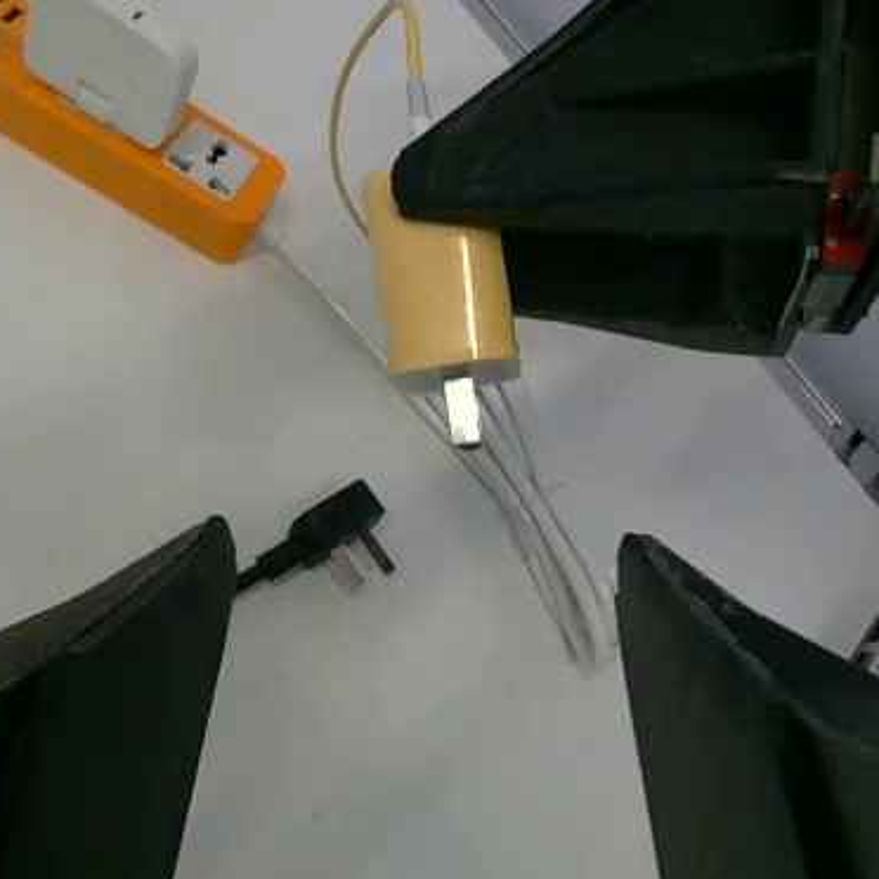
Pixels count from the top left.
<question>An arm moving in from the image's left side grabs the first object it reaches horizontally. Which is it, the yellow adapter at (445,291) or the orange power strip?</question>
<answer>The orange power strip</answer>
<question>Swiping the white plug toward the gripper: left or right, from the camera's view?</question>
<answer>Right</answer>
<question>Dragging both straight at the camera, does the orange power strip reach it before the yellow adapter?</question>
<answer>No</answer>
<question>Looking from the camera, where would a wedge on the yellow adapter stop it from drifting sideways into the orange power strip, right or left?</question>
<answer>Left</answer>
<question>Would you disagree or agree with calling it a mistake to say the white plug is right of the gripper from the camera's view?</question>
<answer>Agree</answer>
